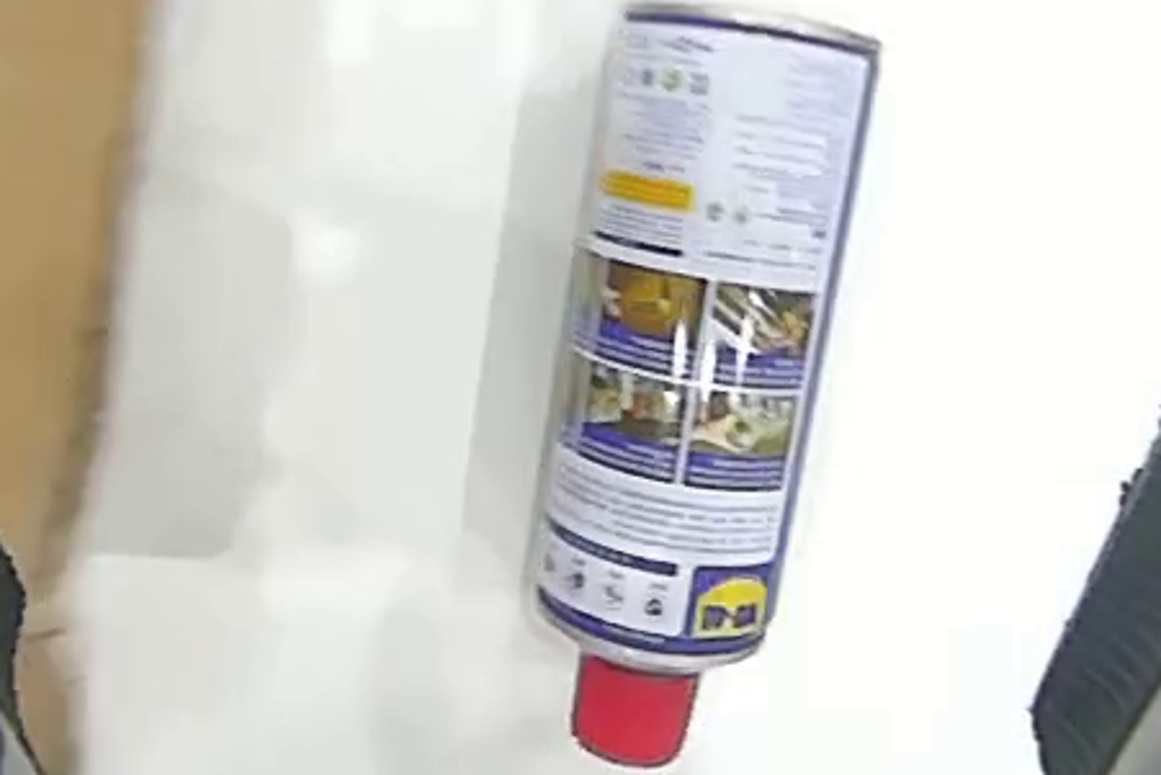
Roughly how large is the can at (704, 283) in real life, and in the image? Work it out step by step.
Real span ~ 19.7 cm
Opposite edges: (624, 763), (751, 11)
Apparent span = sqrt((751 - 624)**2 + (763 - 11)**2) = 763 px
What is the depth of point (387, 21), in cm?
34.4
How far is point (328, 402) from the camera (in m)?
0.359
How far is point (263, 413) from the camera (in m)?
0.358
